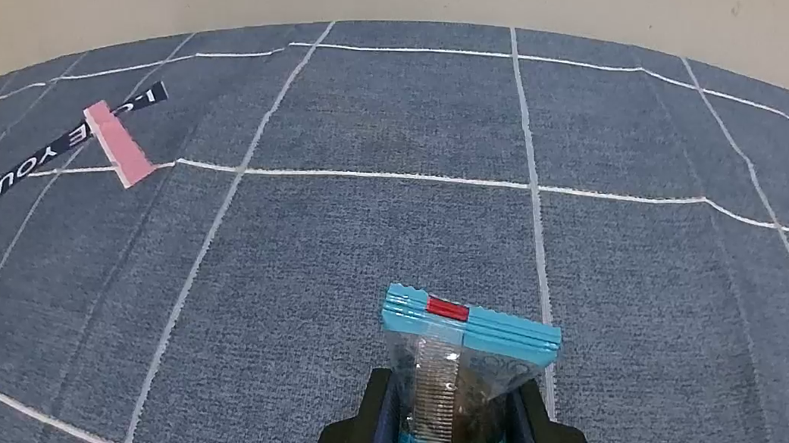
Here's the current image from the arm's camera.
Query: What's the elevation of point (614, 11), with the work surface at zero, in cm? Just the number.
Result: 2.4
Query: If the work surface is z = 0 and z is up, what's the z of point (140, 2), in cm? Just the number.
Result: 3.5
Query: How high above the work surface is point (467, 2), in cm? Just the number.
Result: 1.6
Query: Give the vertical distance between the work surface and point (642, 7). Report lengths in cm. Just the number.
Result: 3.2
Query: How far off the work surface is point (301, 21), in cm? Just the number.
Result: 0.0
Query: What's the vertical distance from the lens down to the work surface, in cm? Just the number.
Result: 12.3
